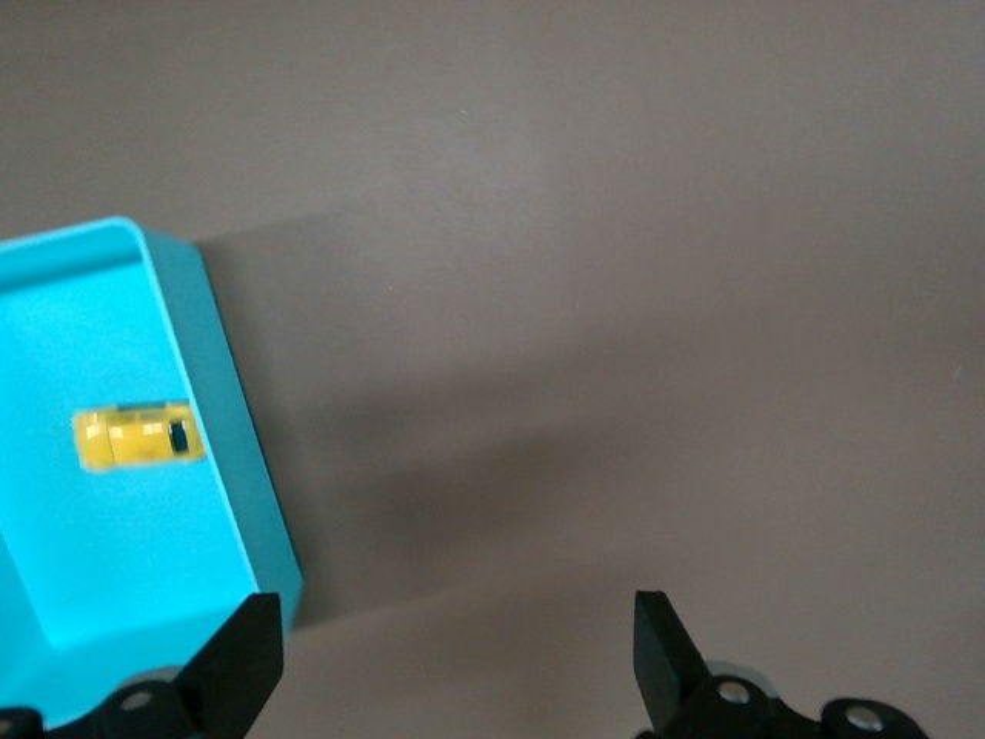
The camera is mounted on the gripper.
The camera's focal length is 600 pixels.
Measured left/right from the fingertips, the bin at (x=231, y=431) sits 18 centimetres to the left.
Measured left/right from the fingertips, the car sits 26 centimetres to the left.
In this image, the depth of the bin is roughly 42 centimetres.
